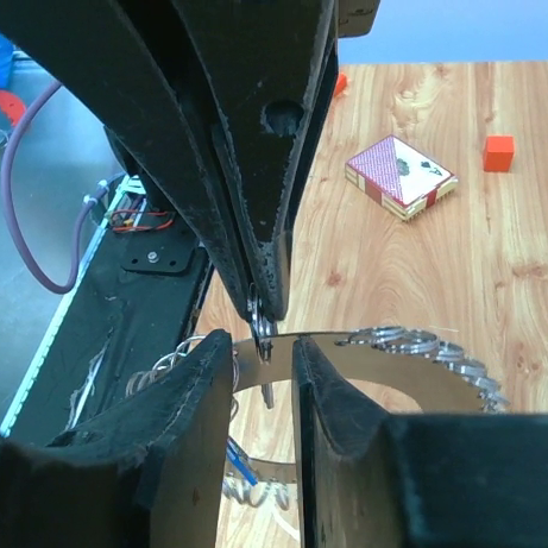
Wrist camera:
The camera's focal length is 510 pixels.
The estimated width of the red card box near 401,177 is 9.4 cm.
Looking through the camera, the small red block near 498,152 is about 50.0 cm away.
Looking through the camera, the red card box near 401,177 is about 50.1 cm away.
